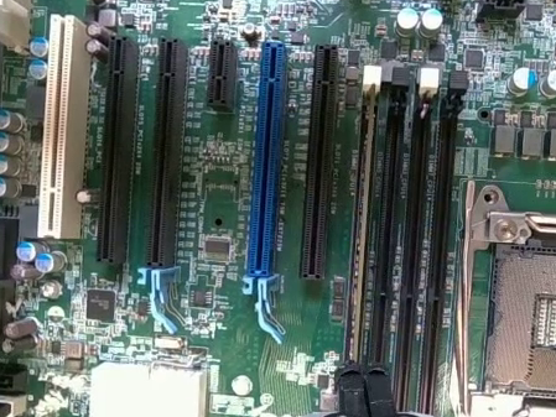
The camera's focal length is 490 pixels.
Q: Can you tell how far the ram @ (363, 215) is from the camera? Use metres. Digits only.
A: 0.190
Q: Can you tell how far the spot at (195, 368) is from the camera? Use metres. Digits only.
A: 0.199
Q: Can you tell how far the empty processor socket @ (554, 316) is from the camera? Use metres. Digits only.
A: 0.177
